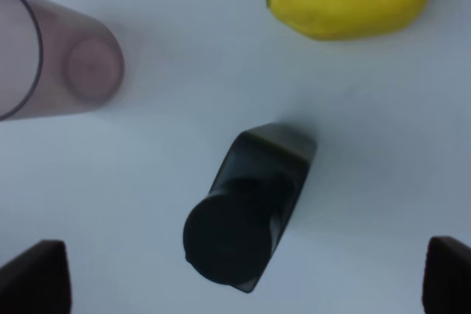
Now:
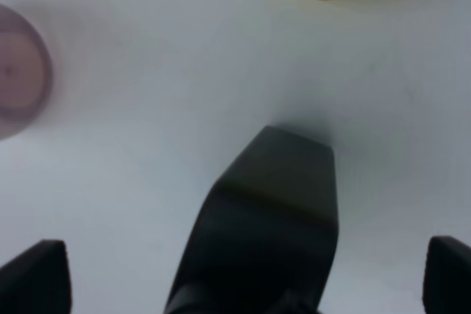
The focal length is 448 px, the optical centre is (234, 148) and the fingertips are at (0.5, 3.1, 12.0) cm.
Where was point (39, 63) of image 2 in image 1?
[114, 63]
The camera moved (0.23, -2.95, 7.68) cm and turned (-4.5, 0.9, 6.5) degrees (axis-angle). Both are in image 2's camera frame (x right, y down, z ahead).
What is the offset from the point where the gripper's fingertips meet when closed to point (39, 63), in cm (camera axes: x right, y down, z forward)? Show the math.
Match in image 1: (114, 63)
Lens distortion: small
Corrected for the turn = (114, 63) rotated by (4.5, -0.9, -6.5) degrees = (93, 40)
Shift in x = 93 - 39 = 54 px
Pixels from centre = 93 - 234 = -141 px
Depth = (focal length * move right - pixels from centre * move ahead) / shift = (448 * 0.23 - (-141) * 7.68) / 54 = (103.04 - (-1082.88)) / 54 = 1185.92 / 54 = 22.0 cm
Right of the camera = (x - centre x) * depth / focal length = (39 - 234) * 22.0 / 448 = -9.6 cm
Down from the camera = (y - centre y) * depth / focal length = (63 - 148) * 22.0 / 448 = -4.2 cm
From the fingertips = (right, down, depth) - fingertips = (-9.6, -4.2, 22.0) - (0.5, 3.1, 12.0) = (-10.1, -7.3, 10.0) cm
Between the fingers? no
